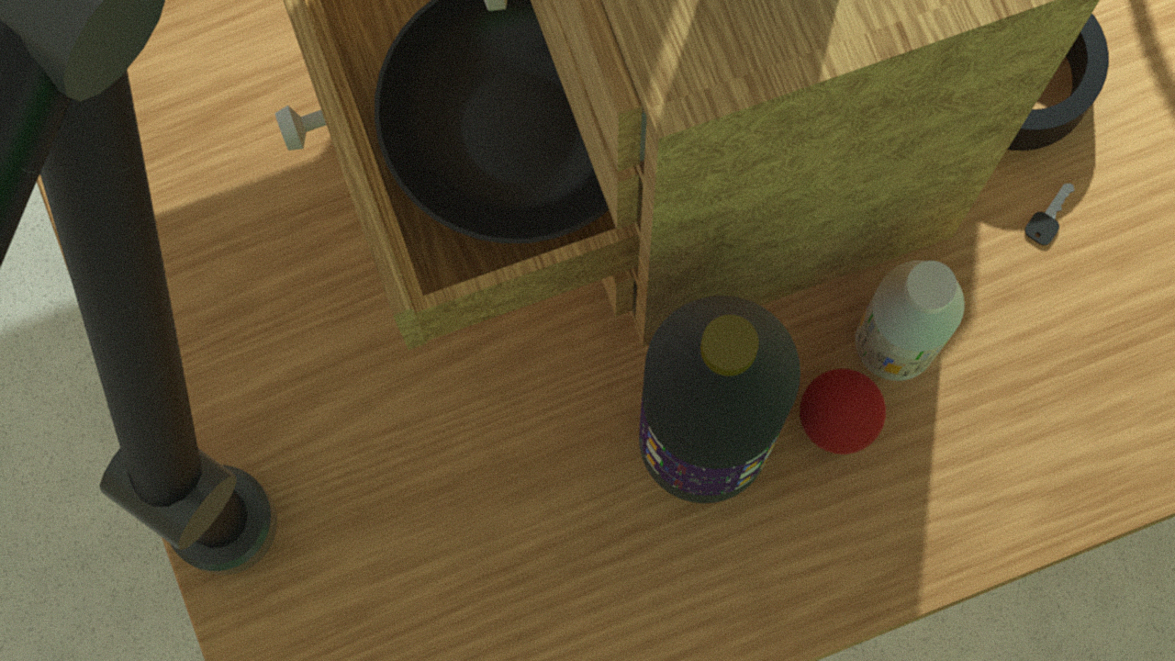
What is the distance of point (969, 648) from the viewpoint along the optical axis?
2045 millimetres

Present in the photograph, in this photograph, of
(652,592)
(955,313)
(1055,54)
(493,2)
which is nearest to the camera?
(1055,54)

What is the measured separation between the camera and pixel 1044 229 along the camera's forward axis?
4.698 ft

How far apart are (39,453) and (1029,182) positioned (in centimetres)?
109.8

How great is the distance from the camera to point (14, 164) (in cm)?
69.9

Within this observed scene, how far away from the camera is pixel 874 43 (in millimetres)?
972

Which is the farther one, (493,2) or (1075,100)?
(1075,100)

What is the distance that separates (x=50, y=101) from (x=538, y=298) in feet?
2.00

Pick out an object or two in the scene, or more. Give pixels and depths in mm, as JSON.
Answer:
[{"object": "bottle", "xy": [909, 319], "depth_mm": 1287}]

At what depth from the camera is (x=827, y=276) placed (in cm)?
141.3

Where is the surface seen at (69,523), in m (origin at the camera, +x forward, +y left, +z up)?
(2.080, 0.515, -0.192)

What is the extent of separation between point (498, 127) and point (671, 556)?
1.014 ft

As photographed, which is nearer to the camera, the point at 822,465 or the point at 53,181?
the point at 53,181

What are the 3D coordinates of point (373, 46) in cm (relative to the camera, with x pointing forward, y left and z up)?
(133.0, 13.6, 18.1)

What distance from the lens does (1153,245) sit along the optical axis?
143.2cm

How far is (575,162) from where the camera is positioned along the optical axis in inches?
51.48

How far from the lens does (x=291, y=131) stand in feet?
4.13

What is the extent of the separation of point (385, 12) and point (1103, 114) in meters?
0.51
